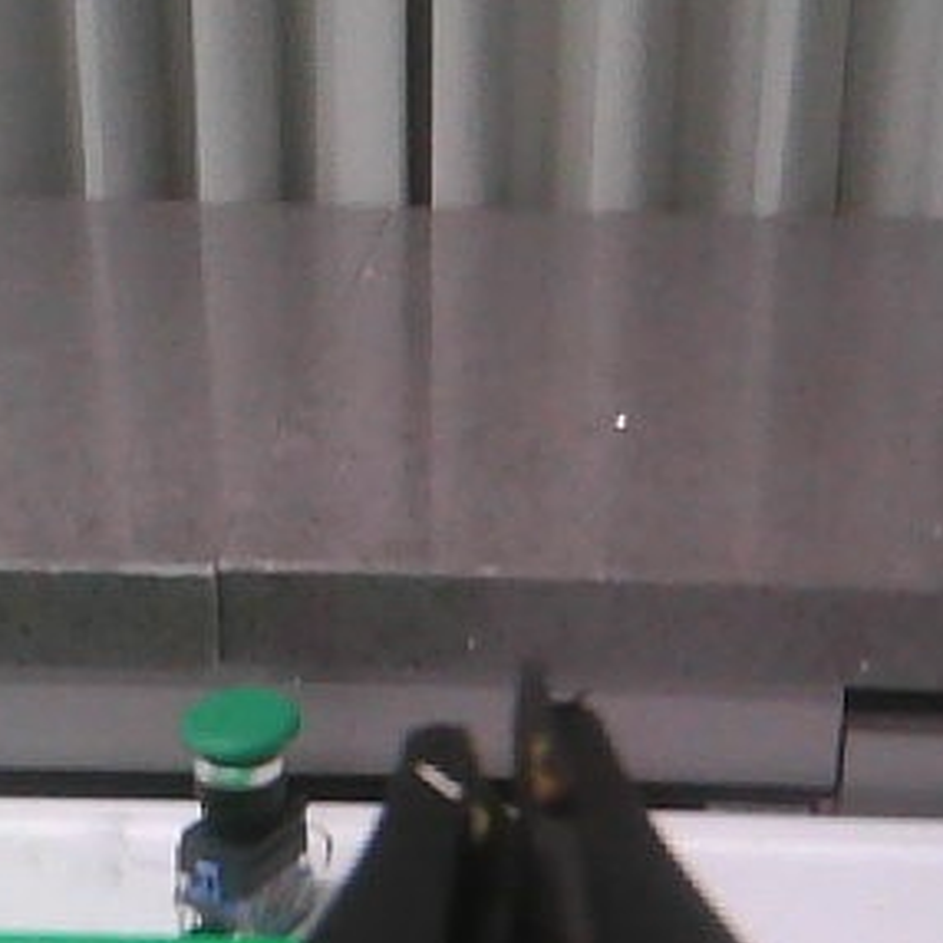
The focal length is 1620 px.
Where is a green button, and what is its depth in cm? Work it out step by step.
Position in the image: (242, 727)
Opposite edges: (182, 727), (298, 727)
Apparent size = 298 - 182 = 116 px
Actual size: about 3.5 cm
Depth = focal length * actual size / apparent size = 1620 * 3.5 / 116 = 48.9 cm
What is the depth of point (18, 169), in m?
1.182
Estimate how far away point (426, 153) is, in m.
1.170
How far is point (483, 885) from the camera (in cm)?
9.1
